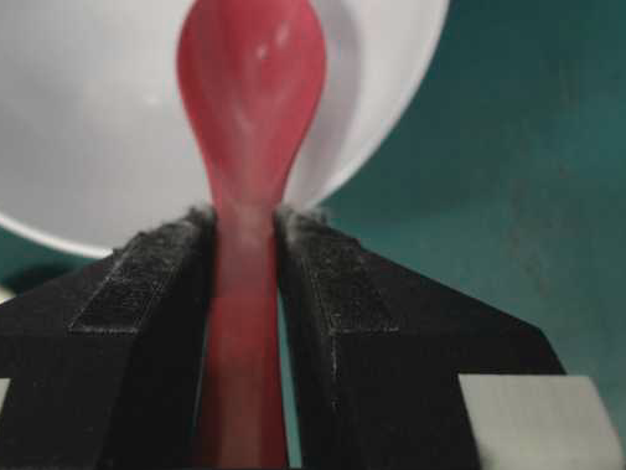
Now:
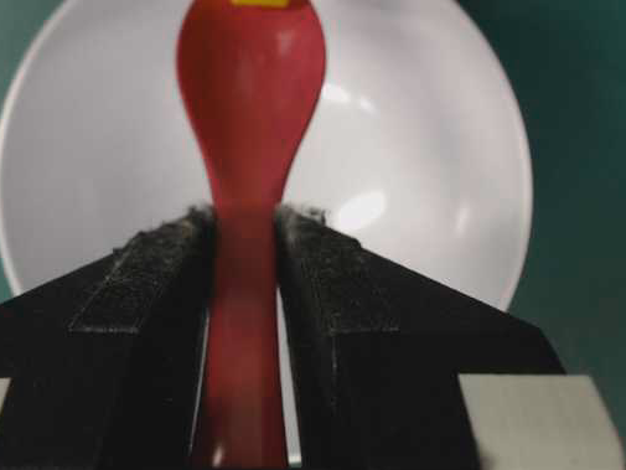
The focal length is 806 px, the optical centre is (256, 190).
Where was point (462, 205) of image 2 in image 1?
out of view
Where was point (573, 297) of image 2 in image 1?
[547, 38]
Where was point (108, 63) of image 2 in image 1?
out of view
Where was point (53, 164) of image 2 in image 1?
out of view
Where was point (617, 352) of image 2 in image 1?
[598, 100]
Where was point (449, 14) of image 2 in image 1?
out of view
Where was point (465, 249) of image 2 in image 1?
out of view
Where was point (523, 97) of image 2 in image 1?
out of view
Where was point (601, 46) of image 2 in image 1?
out of view
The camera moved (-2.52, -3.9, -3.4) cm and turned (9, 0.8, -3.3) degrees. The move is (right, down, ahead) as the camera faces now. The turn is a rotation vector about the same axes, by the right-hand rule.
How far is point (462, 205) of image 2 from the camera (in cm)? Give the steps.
In image 1: out of view, so can't triangulate
Estimated depth ≈ 24.4 cm
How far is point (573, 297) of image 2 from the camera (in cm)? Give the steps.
In image 1: (547, 38)
Lens distortion: small
Without the rotation = (547, 38) rotated by (-9, -0.8, 3.3) degrees = (534, 183)
Shift in y = 183 - 297 = -114 px
Pixels from centre = 183 - 190 = -7 px
Depth = (focal length * move down - pixels from centre * move ahead) / shift = (806 * (-3.9) - (-7) * (-3.4)) / (-114) = (-3143.4 - 23.8) / (-114) = -3167.2 / (-114) = 27.8 cm
